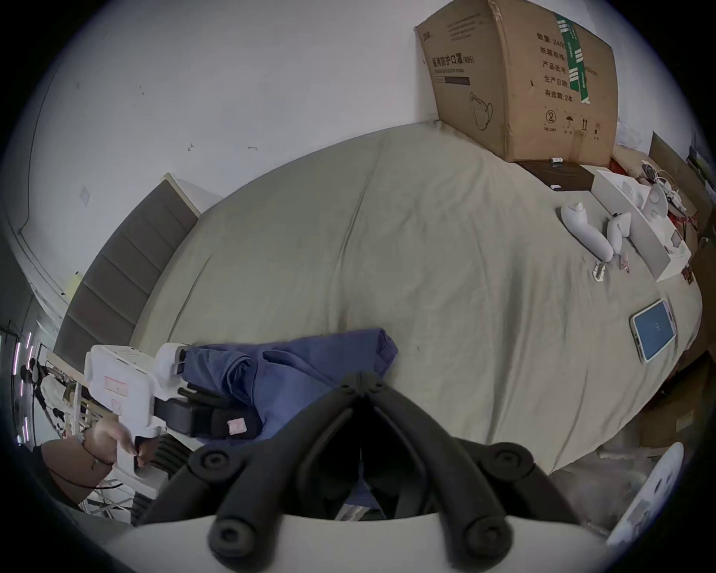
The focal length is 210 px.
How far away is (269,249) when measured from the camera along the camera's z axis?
1.487 ft

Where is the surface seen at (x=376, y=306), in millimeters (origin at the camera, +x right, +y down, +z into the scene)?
(24, 26, 279)

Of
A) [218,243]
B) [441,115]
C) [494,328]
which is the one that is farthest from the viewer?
[441,115]

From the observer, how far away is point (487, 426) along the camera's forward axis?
0.155 metres

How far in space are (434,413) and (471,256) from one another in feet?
0.705

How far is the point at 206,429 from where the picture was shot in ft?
0.468

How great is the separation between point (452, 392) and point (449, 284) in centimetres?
13.7

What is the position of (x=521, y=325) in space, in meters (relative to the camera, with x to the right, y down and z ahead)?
(0.194, 0.045, 0.200)

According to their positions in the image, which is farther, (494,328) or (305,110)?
(305,110)

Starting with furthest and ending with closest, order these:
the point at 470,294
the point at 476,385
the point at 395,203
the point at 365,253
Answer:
the point at 395,203 → the point at 365,253 → the point at 470,294 → the point at 476,385

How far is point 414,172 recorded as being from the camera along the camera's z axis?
0.465 metres

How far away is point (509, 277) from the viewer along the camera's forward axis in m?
0.238

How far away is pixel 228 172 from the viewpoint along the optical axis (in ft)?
3.077

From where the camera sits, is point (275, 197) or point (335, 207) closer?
point (335, 207)

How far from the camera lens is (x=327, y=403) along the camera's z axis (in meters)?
0.077

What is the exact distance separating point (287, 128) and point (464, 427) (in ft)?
3.932

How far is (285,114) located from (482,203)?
967mm

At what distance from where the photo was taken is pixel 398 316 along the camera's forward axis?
0.261m

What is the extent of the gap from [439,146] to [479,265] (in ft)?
1.662

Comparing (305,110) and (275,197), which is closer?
(275,197)

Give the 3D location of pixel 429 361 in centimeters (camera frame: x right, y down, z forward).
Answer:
(7.9, 8.2, 21.7)

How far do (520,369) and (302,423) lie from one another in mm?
228

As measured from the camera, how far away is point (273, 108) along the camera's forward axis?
2.332 feet
